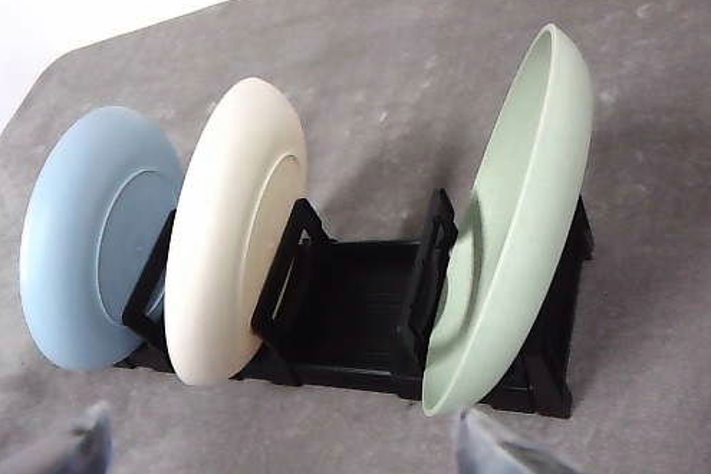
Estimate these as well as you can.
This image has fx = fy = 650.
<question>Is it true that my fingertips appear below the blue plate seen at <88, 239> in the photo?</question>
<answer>Yes.</answer>
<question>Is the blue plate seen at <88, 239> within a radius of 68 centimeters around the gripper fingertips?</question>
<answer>Yes.</answer>
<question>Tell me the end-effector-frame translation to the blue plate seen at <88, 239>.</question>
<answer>12.8 centimeters to the left, 4.3 centimeters down and 29.3 centimeters forward.</answer>
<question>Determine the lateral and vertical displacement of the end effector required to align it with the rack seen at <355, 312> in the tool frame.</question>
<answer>5.1 centimeters to the right and 10.4 centimeters down.</answer>
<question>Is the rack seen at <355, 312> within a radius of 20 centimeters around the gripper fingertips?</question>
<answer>No.</answer>
